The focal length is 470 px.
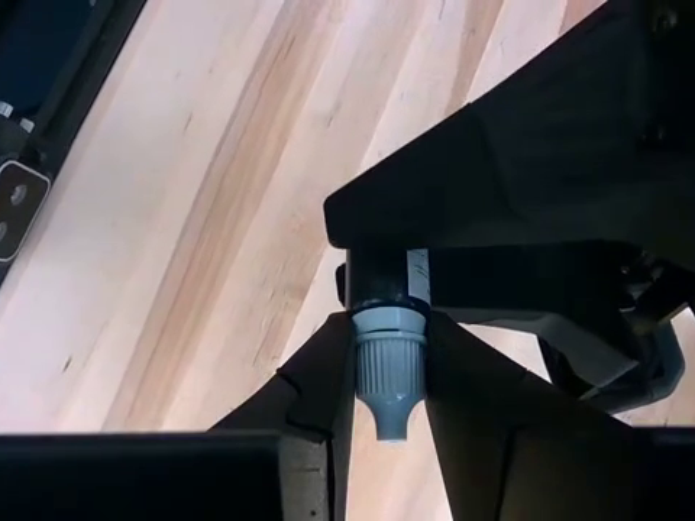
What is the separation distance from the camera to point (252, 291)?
0.258 meters

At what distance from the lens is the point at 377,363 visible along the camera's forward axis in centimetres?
9.1

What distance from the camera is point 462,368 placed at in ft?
0.250

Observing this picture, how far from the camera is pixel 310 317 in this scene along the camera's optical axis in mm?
266

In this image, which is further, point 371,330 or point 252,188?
point 252,188

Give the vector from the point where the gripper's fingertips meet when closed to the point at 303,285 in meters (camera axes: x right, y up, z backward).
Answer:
(-0.036, 0.004, -0.156)

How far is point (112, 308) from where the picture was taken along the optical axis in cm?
23.9

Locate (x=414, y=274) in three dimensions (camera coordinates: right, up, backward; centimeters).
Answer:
(1.4, -0.3, -10.0)

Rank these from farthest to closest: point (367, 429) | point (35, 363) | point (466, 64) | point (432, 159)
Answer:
point (466, 64) > point (367, 429) > point (35, 363) > point (432, 159)

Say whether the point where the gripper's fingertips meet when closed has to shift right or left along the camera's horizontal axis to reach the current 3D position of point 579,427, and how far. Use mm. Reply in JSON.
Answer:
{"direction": "right", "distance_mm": 17}

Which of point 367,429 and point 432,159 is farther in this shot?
point 367,429

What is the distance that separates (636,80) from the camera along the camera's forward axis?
0.083 meters

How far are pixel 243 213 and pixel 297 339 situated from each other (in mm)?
76

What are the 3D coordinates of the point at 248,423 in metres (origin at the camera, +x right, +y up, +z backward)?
(-0.013, -0.021, -0.061)

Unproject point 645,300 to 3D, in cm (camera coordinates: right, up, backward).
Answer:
(8.1, -1.1, -12.6)

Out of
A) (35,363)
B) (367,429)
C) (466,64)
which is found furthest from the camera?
(466,64)

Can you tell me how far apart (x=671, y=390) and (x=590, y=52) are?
109 mm

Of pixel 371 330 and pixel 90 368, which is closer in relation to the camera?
pixel 371 330

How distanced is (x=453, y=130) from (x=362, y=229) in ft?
0.085

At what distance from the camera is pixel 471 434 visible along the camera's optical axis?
0.235ft

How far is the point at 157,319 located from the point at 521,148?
21.2 cm

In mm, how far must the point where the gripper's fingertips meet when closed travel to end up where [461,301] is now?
20

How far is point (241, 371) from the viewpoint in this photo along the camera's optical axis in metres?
0.255

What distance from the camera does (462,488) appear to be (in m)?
0.077

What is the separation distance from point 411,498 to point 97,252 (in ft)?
0.733

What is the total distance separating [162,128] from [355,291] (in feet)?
0.637

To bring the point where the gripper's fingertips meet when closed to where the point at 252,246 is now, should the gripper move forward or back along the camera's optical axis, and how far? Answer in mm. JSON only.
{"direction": "forward", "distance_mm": 149}
